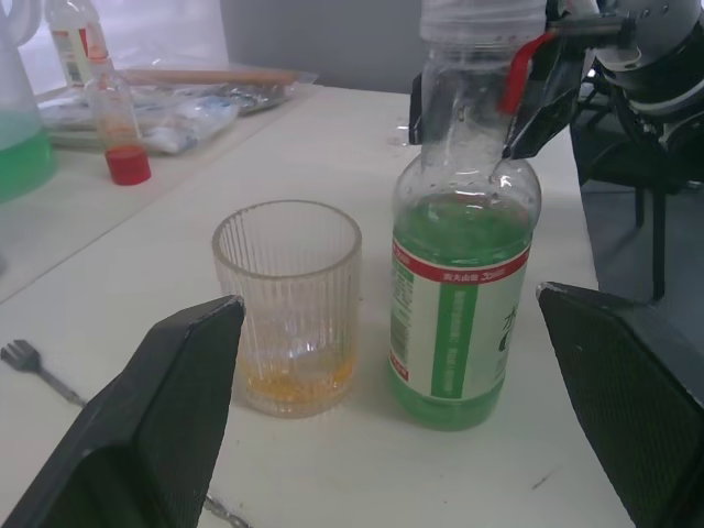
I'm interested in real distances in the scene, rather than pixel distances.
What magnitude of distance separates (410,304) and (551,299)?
3.70 inches

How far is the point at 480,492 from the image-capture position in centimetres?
19.0

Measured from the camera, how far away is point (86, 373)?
24.5 cm

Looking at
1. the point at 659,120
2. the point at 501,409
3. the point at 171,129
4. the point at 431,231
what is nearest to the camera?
the point at 431,231

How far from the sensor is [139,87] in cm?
61.6

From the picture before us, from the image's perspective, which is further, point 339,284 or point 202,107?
point 202,107

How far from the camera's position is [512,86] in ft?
0.467

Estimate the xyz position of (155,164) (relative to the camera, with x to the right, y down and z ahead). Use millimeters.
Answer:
(-217, -110, 476)

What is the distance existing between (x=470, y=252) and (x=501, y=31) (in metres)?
0.074

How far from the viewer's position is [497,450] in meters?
0.205

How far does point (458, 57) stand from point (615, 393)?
0.114m

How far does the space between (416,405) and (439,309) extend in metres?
0.064

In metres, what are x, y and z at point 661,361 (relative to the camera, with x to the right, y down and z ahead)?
(0.045, 0.014, 0.062)

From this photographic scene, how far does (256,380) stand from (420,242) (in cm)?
11.3

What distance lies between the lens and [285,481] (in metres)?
0.197

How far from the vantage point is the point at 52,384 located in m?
0.238

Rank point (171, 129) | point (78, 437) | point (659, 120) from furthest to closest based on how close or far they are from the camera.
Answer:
point (171, 129)
point (659, 120)
point (78, 437)

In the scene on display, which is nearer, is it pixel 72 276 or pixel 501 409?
pixel 501 409

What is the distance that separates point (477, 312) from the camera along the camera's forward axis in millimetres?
176

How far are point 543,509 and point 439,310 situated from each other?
0.097 m

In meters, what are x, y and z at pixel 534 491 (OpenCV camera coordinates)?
(0.080, 0.100, 0.189)

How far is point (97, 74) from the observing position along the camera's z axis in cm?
39.4
